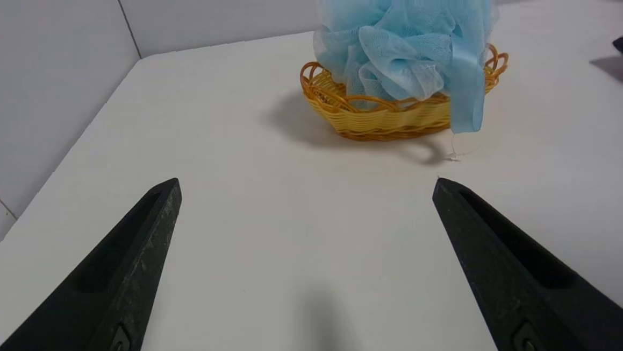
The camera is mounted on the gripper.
Q1. Which vertical line of a 3x3 composition grid lies closer to the blue ribbon at x=466, y=73: right or left?
A1. right

Q2. Would shoving the yellow basket at x=406, y=119 rightward bring it closer to the middle of the picture?
A2. no

